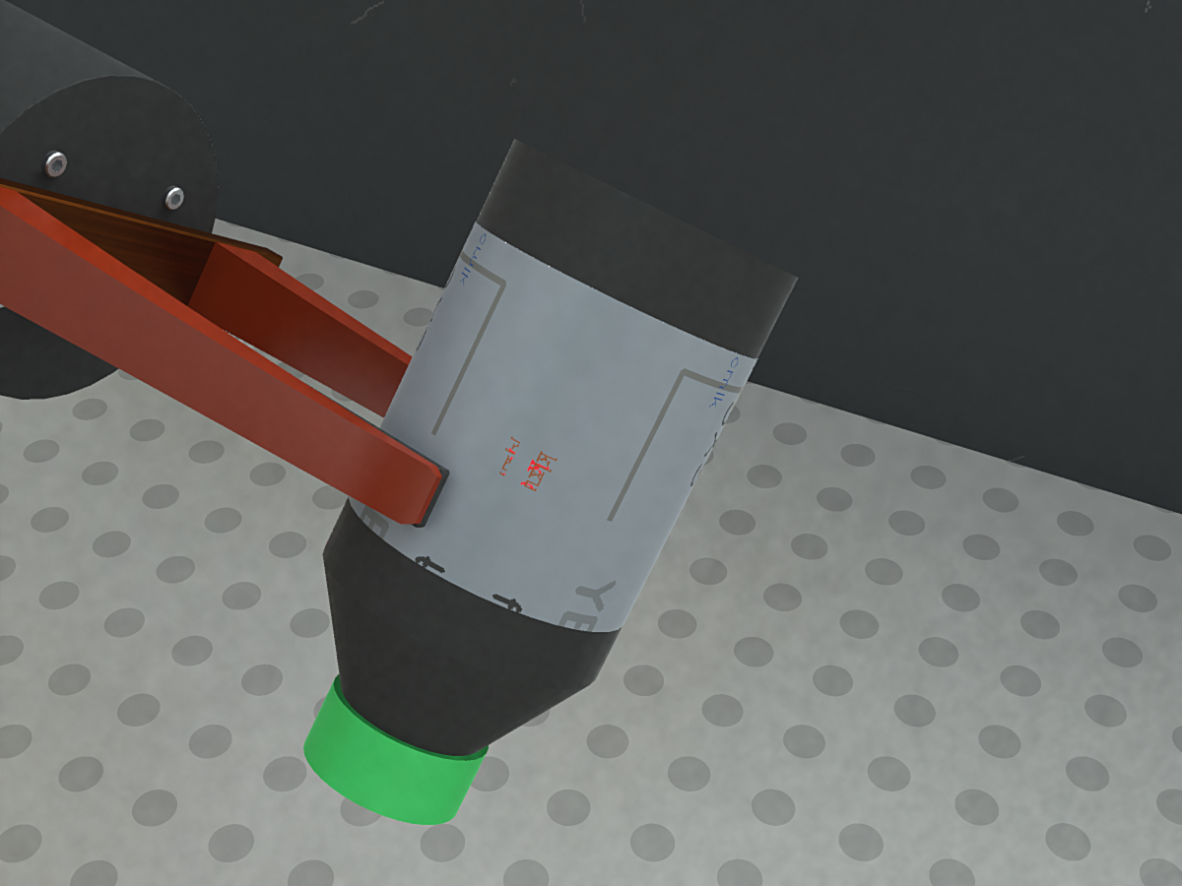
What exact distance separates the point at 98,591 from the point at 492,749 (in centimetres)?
14.2

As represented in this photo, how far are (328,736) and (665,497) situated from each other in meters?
0.072

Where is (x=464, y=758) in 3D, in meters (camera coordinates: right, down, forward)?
(-0.022, 0.054, 0.263)

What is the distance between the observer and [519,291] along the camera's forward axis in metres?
0.236

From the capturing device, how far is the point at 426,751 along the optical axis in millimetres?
258

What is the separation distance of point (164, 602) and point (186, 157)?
0.670 ft

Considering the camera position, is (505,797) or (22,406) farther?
(22,406)

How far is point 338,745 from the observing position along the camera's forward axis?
0.260m

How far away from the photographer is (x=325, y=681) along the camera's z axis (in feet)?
1.508

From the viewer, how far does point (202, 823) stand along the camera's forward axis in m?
0.421

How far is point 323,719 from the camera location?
265mm

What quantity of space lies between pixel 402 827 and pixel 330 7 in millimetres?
299

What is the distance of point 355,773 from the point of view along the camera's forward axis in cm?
25.8

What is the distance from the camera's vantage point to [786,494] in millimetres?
526

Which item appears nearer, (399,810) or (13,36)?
(399,810)

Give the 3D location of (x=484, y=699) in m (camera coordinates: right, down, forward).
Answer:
(-0.017, 0.042, 0.249)

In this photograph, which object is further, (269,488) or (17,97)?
(269,488)
